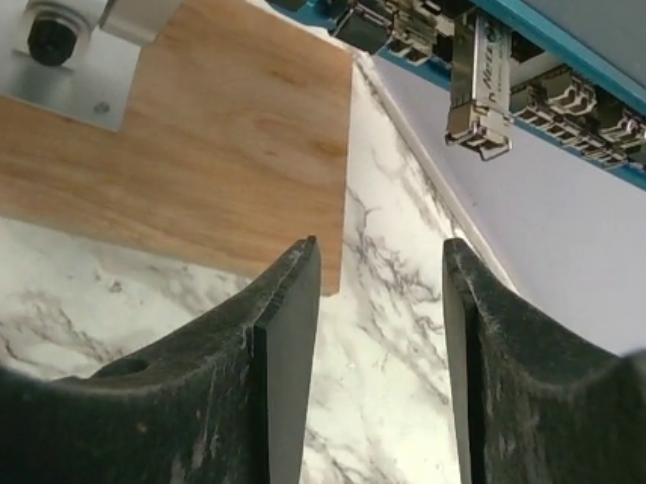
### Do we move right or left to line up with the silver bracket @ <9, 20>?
Left.

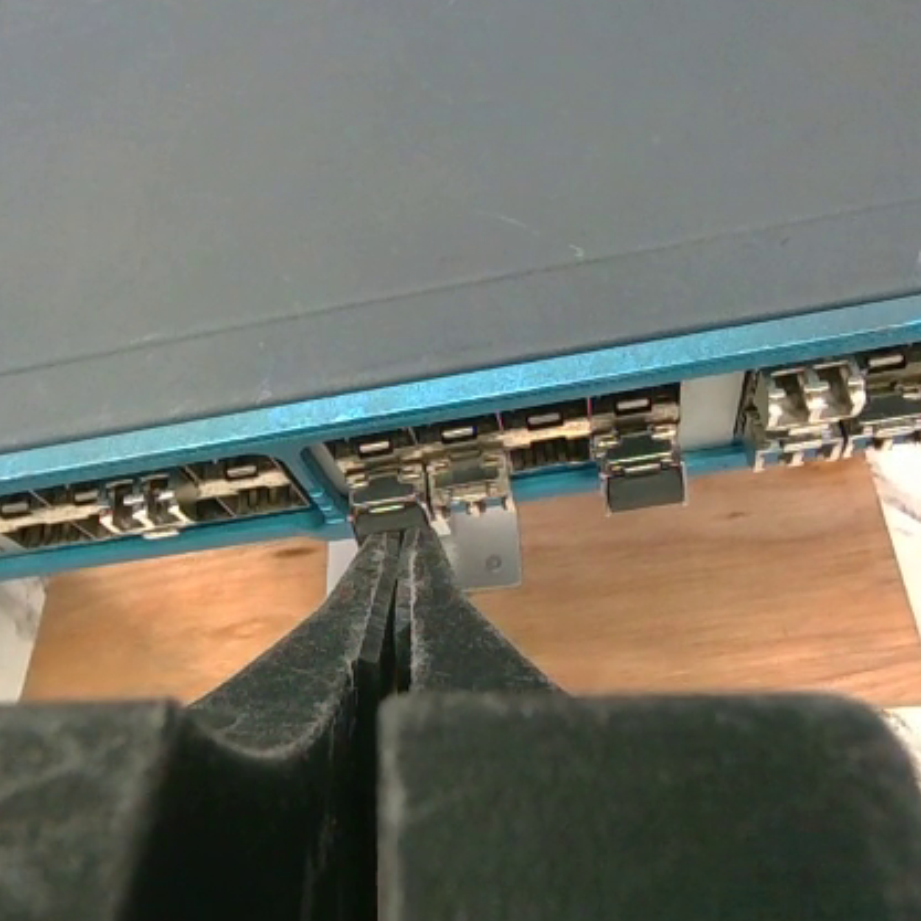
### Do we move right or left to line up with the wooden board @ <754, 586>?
Right.

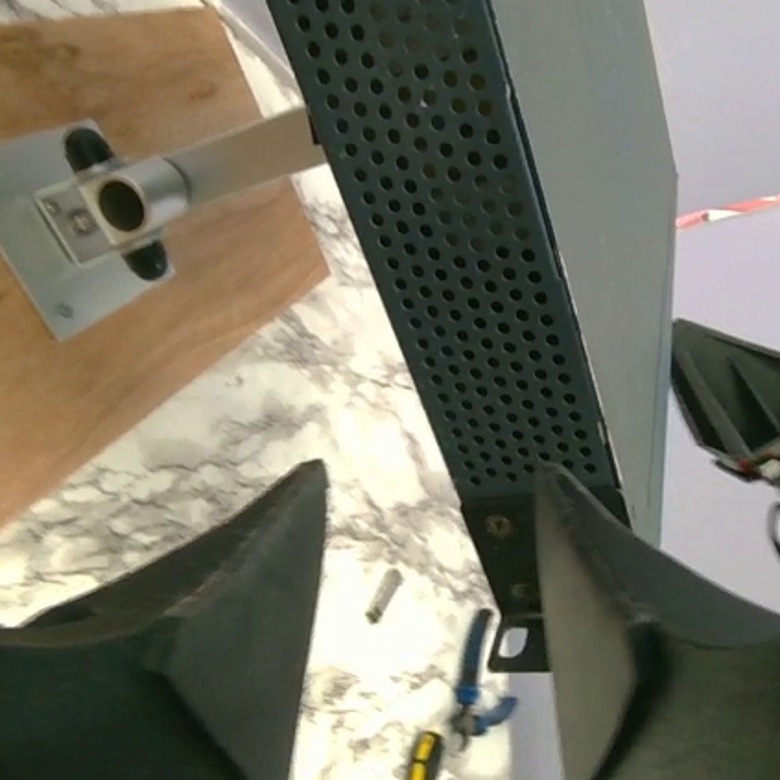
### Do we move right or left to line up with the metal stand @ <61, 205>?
Left.

